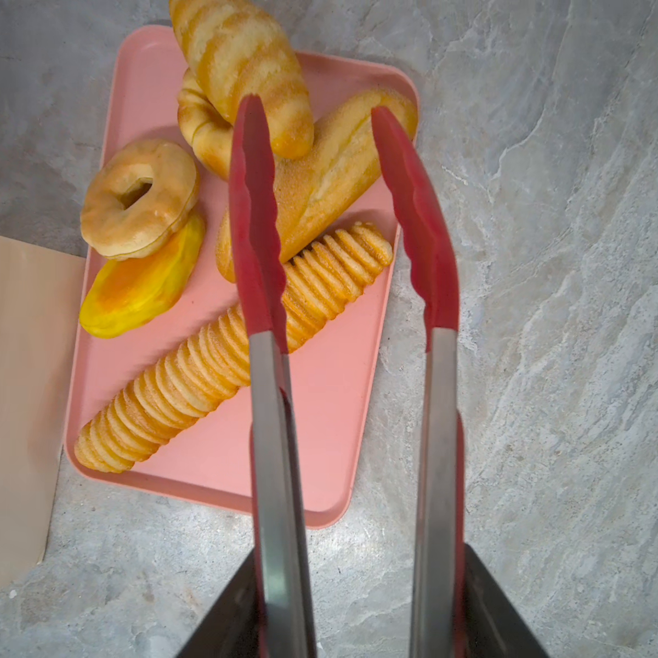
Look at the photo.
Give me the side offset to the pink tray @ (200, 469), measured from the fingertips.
left by 15 centimetres
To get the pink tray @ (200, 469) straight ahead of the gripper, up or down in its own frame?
down
